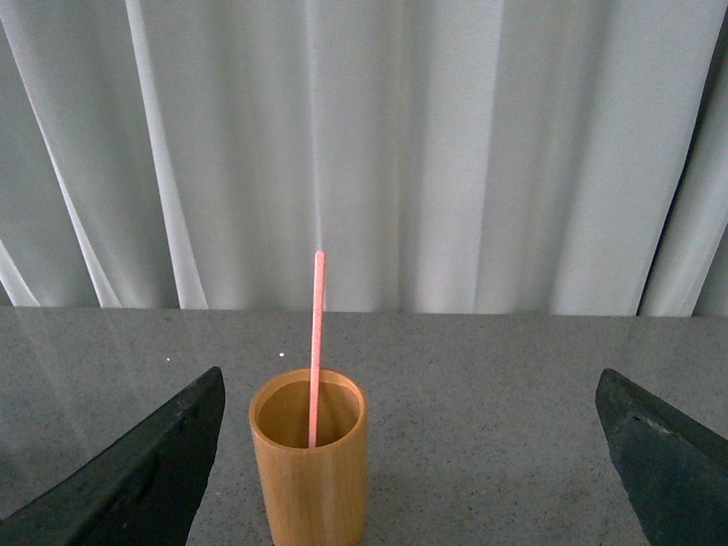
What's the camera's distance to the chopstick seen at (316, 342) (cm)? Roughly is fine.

Roughly 34 centimetres

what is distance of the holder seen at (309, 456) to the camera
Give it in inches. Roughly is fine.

Roughly 11 inches

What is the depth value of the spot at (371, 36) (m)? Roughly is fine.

Roughly 0.47 metres

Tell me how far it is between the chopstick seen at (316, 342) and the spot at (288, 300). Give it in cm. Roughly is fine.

Roughly 36 centimetres

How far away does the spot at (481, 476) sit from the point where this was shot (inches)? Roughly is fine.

Roughly 16 inches

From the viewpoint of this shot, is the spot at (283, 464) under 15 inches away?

Yes

